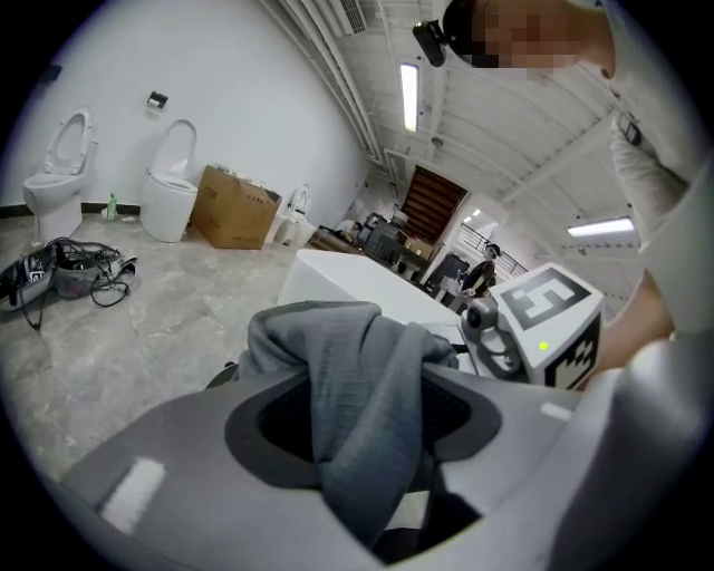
1. How far into the scene is the spot at pixel (216,322), counting from the camera?
Maybe 0.67 meters.
2. Could you check which is nearer to the camera, the spot at pixel (289,230) or the spot at pixel (295,243)?
The spot at pixel (289,230) is closest.
3. The spot at pixel (319,135) is how far from the camera?
Depth: 2.17 meters.
4. Compute the depth of the spot at pixel (337,156) in camera coordinates.
About 2.85 meters from the camera.
5. From the camera, how far is the spot at pixel (509,361)?
Maybe 0.08 meters.
6. Depth estimate for the spot at pixel (444,288), please.
2.76 meters from the camera.
7. Determine the distance from the spot at pixel (509,361) to the spot at pixel (289,230).
About 2.57 meters.
